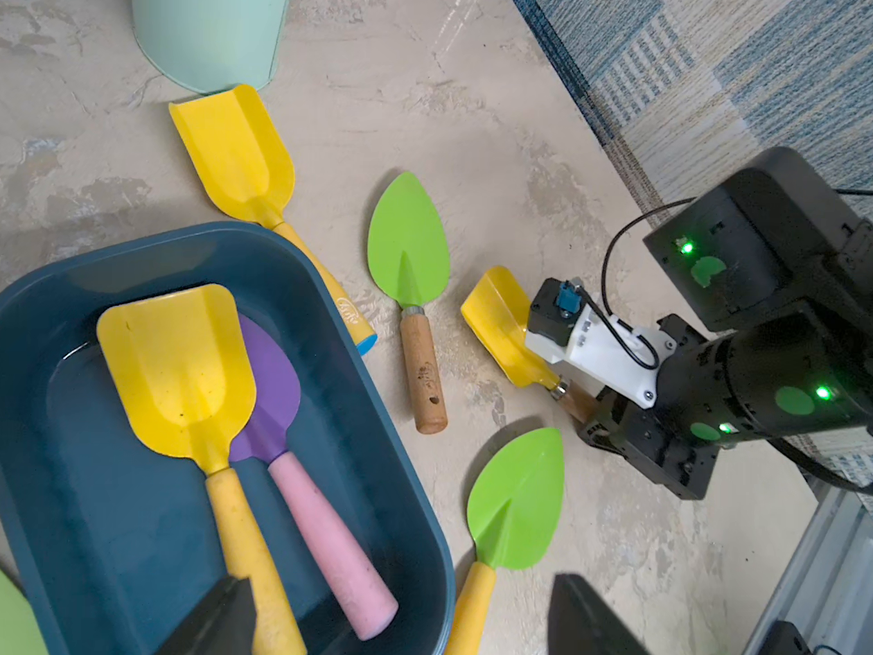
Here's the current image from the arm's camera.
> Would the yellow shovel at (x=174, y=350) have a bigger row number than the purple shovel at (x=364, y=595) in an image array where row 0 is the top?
No.
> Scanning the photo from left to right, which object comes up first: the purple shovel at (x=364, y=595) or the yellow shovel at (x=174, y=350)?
The yellow shovel.
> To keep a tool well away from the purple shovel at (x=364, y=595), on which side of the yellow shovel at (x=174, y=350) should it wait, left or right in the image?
Left.
